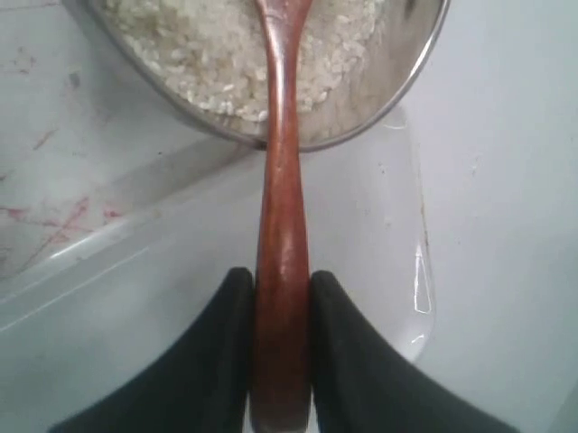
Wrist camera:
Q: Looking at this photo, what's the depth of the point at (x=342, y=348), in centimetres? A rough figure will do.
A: 8 cm
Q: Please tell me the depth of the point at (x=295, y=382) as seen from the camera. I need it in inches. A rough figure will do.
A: 4 in
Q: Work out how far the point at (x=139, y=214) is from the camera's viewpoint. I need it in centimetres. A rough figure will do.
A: 18 cm
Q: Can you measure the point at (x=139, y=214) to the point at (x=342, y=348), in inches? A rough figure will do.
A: 5 in
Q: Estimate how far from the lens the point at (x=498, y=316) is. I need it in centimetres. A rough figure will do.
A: 40 cm
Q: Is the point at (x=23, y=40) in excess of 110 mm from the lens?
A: Yep
